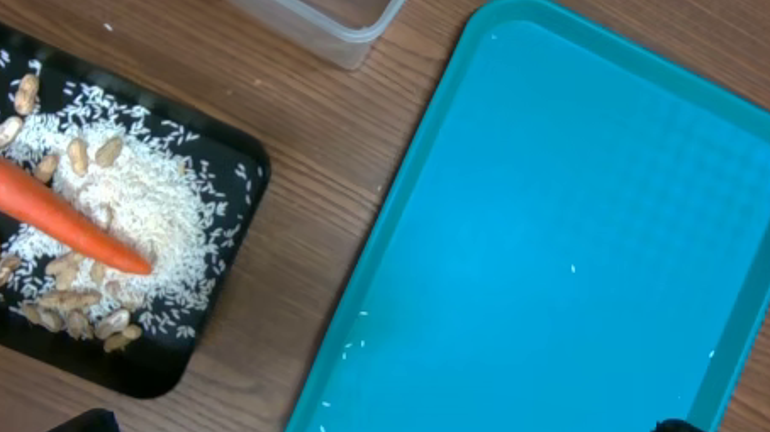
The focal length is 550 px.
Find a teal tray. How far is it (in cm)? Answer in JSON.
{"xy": [567, 275], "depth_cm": 42.2}
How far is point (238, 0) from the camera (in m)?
0.383
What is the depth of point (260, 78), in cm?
40.0
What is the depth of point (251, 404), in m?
0.401
